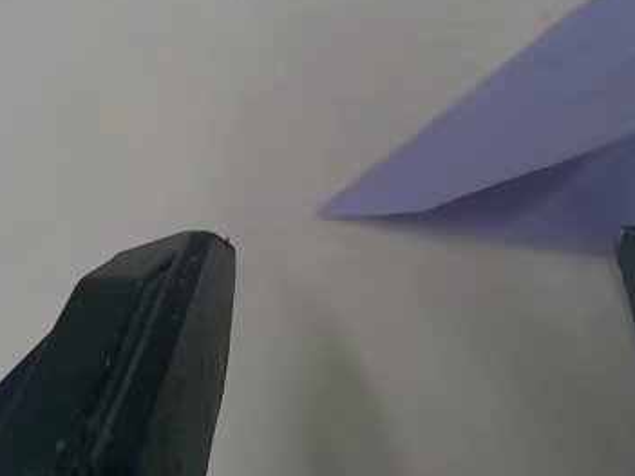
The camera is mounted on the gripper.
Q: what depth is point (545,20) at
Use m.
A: 0.139 m.
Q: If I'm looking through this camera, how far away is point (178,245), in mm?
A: 88 mm.
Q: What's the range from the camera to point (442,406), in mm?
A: 129 mm.
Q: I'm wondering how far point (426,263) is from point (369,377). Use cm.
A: 2.5 cm.
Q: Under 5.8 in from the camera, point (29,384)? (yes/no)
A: Yes.
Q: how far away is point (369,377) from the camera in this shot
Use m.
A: 0.140 m.
